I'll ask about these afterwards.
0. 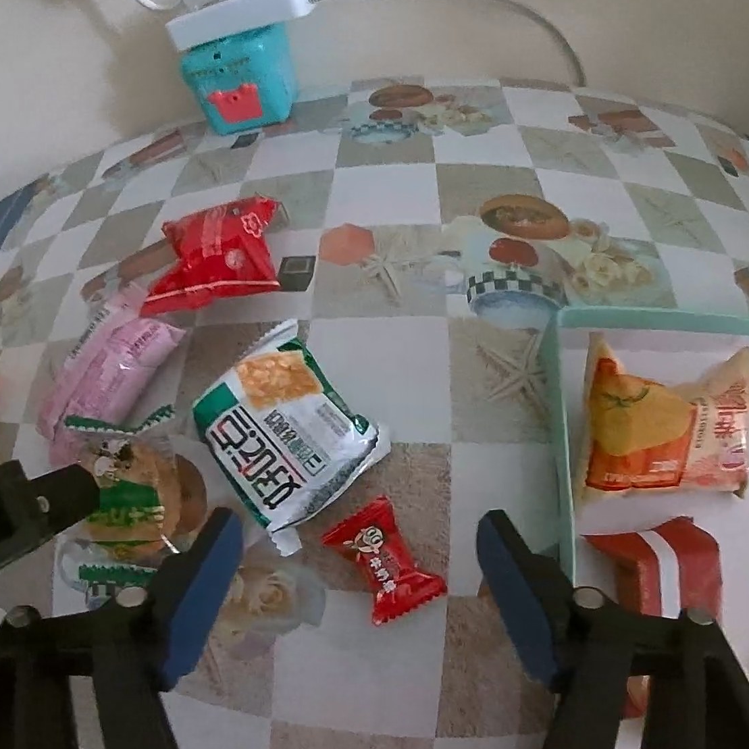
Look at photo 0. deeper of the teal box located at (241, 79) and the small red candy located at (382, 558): the teal box
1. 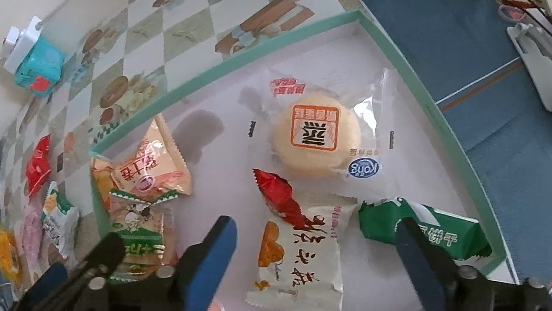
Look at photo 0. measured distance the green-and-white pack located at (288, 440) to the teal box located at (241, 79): 28.2 centimetres
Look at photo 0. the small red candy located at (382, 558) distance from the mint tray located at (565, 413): 8.2 centimetres
